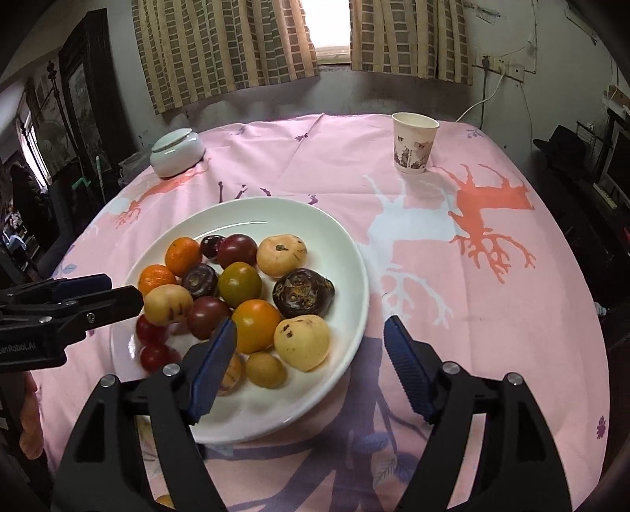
the pale yellow fruit - width:
3.8 centimetres
closer: the paper cup or the pale yellow fruit:
the pale yellow fruit
deeper object, the pink tablecloth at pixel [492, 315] vs the lidded jar:
the lidded jar
